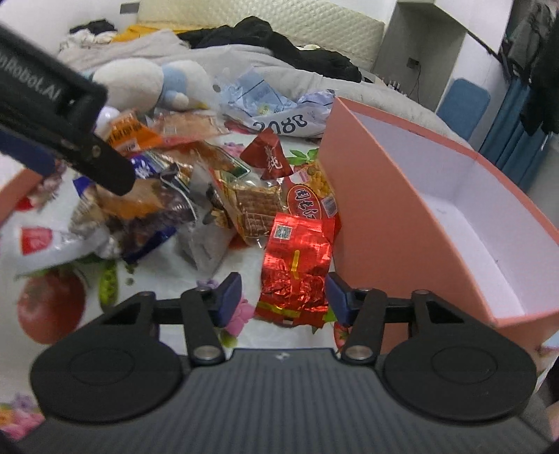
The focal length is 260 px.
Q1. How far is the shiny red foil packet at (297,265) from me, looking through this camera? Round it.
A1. ~8 inches

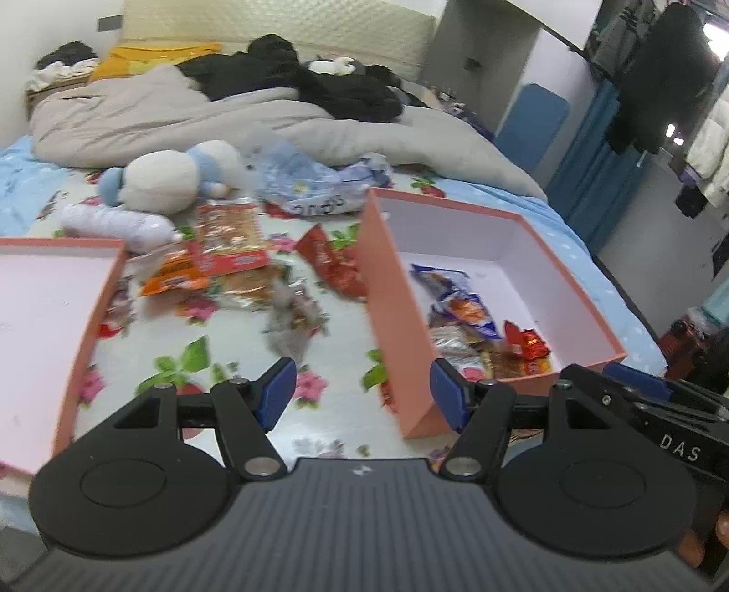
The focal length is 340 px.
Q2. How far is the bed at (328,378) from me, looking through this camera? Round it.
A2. ~15 inches

